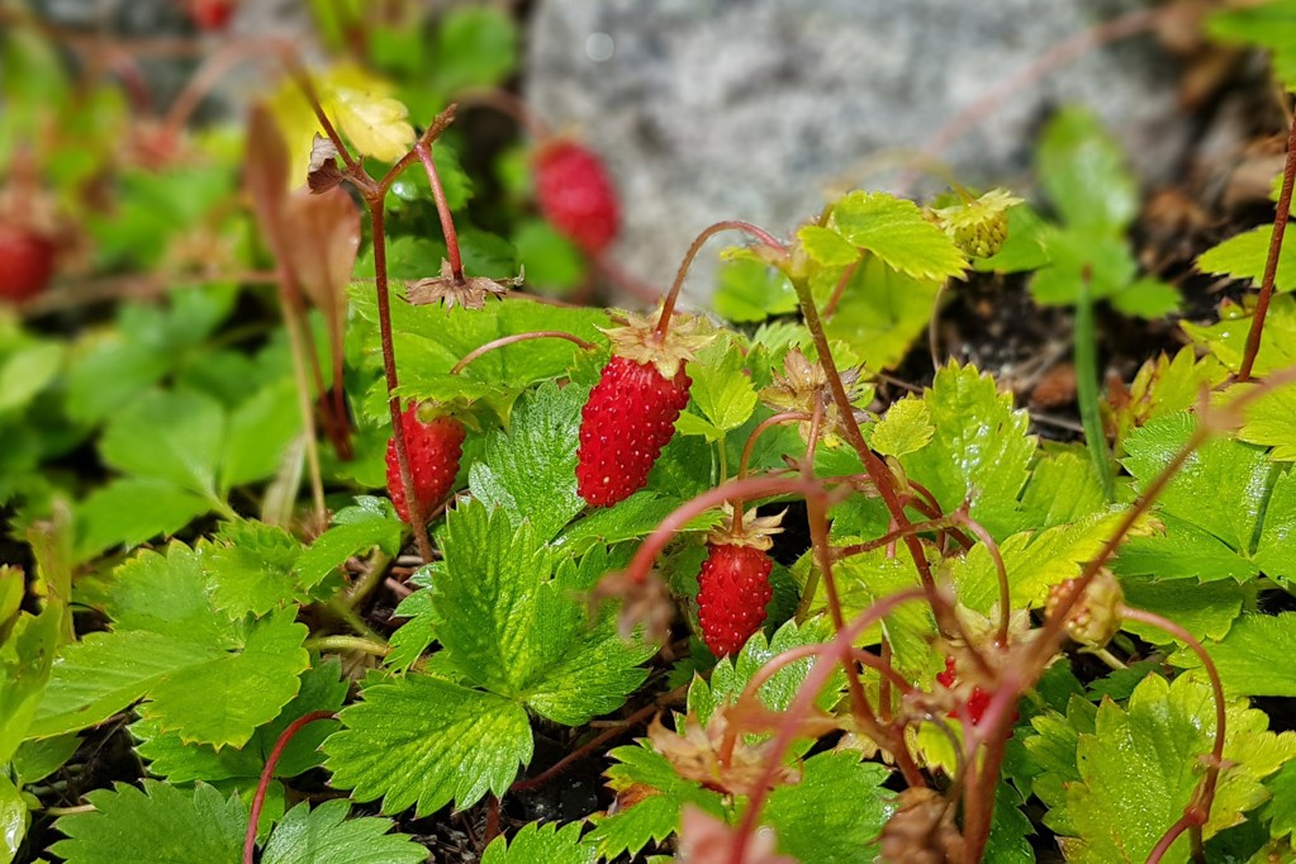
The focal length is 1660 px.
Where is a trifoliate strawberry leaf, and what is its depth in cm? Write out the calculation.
Location: (176, 659)
Opposite edges: (55, 665), (305, 654)
Size in pixels = sqrt((305 - 55)^2 + (665 - 654)^2) = 250 px
Actual size: about 3.1 cm
Depth = focal length * actual size / size in pixels = 1660 * 3.1 / 250 = 20.6 cm
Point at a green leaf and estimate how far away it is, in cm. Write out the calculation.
Location: (525, 621)
Opposite edges: (442, 532), (611, 708)
Size in pixels = sqrt((611 - 442)^2 + (708 - 532)^2) = 244 px
Actual size: about 2.9 cm
Depth = focal length * actual size / size in pixels = 1660 * 2.9 / 244 = 19.7 cm
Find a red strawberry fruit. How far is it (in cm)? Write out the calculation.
Location: (735, 582)
Opposite edges: (720, 655), (751, 511)
Size in pixels = sqrt((751 - 720)^2 + (655 - 511)^2) = 147 px
Actual size: about 1.7 cm
Depth = focal length * actual size / size in pixels = 1660 * 1.7 / 147 = 19.2 cm
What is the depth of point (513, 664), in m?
0.19
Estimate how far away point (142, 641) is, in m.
0.21
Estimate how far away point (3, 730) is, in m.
0.20
